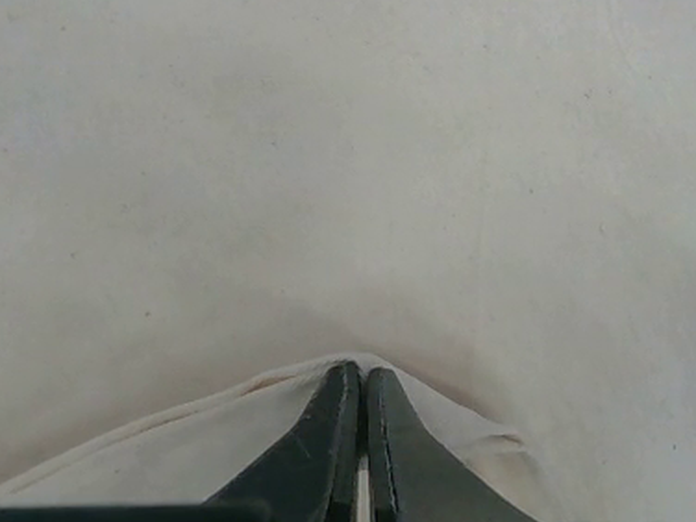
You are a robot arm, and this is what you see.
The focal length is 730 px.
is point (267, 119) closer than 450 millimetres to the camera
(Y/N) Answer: Y
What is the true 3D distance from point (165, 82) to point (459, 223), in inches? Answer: Estimated: 3.2 inches.
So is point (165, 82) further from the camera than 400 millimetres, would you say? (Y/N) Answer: N
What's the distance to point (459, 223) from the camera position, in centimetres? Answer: It's 18.9 centimetres away.
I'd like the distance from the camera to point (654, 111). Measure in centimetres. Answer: Maybe 18.9 centimetres.
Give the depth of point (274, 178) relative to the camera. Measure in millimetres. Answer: Somewhere near 186 millimetres.
